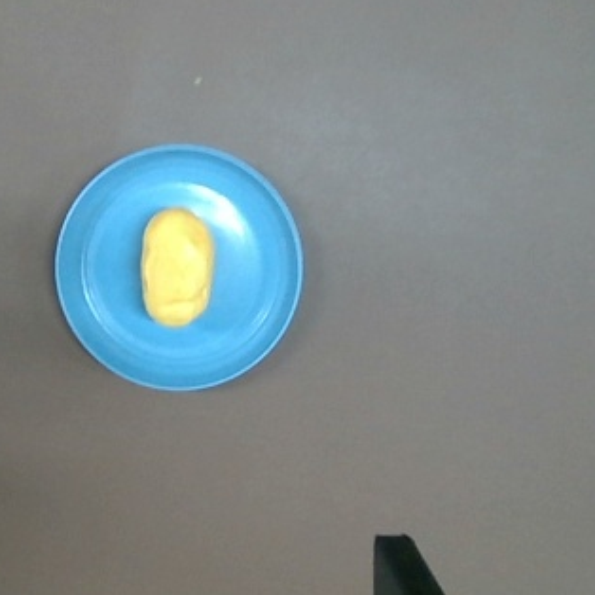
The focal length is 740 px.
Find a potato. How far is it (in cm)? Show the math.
Position in the image: (175, 268)
Opposite edges: (178, 207), (178, 326)
Apparent size = 326 - 207 = 119 px
Physical size ≈ 9.2 cm
Distance from the camera = focal length × physical size / apparent size = 740 × 9.2 / 119 = 57.2 cm
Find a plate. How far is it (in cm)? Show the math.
Position in the image: (260, 334)
Opposite edges: (91, 355), (266, 181)
Apparent size = √((266 - 91)² + (355 - 181)²) = 247 px
Physical size ≈ 20.0 cm
Distance from the camera = focal length × physical size / apparent size = 740 × 20.0 / 247 = 59.9 cm
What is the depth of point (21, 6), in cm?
58.3
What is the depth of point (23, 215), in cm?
60.5
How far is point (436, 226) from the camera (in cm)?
60.6
